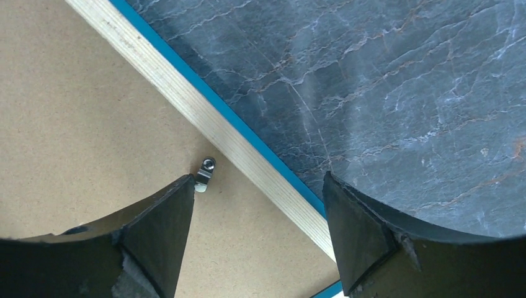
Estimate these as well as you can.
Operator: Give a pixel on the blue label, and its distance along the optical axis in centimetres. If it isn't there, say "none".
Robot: none
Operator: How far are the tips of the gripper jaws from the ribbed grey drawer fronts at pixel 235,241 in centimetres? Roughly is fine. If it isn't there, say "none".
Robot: none
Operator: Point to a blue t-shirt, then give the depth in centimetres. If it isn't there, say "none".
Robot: none
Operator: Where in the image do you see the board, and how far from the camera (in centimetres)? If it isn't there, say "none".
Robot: 93,124, 15 cm
